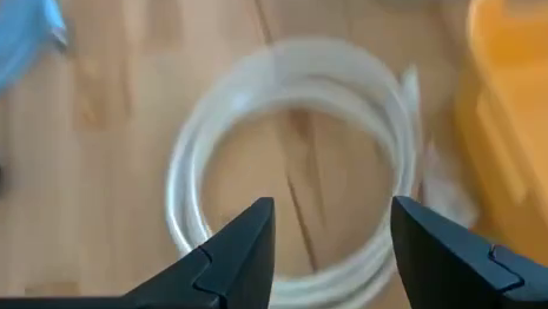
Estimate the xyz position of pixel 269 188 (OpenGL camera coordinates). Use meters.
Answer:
(-0.002, -0.020, -0.226)

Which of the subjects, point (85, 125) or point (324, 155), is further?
point (85, 125)

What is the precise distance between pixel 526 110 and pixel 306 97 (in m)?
0.129

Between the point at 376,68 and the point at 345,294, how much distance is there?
0.448 feet

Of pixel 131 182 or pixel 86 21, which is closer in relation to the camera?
pixel 131 182

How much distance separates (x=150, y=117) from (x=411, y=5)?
0.188m

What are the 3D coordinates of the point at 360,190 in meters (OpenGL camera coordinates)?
(0.050, -0.021, -0.216)

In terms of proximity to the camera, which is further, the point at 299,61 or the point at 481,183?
the point at 299,61

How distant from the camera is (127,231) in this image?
233 millimetres

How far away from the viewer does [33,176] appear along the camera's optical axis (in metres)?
0.255

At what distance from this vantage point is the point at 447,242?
0.076 meters

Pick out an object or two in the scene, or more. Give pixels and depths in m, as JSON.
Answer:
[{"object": "white coil", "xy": [290, 166], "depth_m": 0.228}]

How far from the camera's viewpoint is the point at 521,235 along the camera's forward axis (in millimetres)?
181

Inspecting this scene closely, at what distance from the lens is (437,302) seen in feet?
0.263

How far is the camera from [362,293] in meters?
0.200

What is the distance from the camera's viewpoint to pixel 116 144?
0.253 meters

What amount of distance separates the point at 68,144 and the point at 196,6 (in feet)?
0.418

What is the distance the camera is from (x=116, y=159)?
9.80 inches
